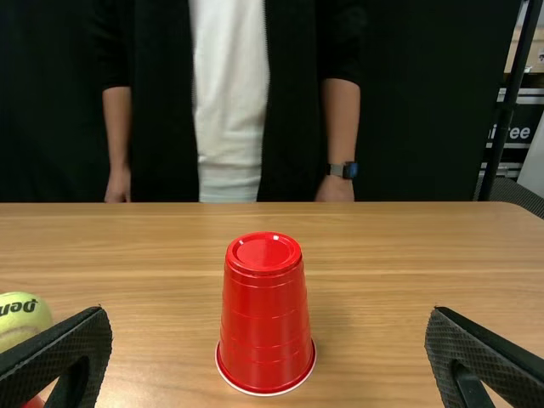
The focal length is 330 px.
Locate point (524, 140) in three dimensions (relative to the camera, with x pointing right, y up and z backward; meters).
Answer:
(1.598, 0.401, -2.018)

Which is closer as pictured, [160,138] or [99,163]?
[160,138]

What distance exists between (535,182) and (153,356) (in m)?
2.379

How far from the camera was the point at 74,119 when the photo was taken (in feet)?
2.361

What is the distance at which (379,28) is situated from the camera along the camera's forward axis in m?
0.792

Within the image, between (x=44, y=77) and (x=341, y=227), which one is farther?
(x=44, y=77)

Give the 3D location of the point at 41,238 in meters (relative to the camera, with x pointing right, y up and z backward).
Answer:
(-0.363, -0.053, -0.526)

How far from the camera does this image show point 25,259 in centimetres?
47.2

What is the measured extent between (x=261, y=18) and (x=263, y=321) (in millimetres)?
515

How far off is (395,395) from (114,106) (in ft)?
2.251

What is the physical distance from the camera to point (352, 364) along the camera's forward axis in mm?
304

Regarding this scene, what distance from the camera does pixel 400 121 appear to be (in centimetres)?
87.8

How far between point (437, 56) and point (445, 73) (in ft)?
0.162

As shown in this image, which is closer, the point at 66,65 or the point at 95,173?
the point at 66,65

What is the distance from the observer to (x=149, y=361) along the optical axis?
30.9 centimetres

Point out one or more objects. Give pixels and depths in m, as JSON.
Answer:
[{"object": "yellow-green tennis ball", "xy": [19, 317], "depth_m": 0.287}]

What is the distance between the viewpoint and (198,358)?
1.024ft

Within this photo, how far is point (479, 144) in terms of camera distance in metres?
0.921
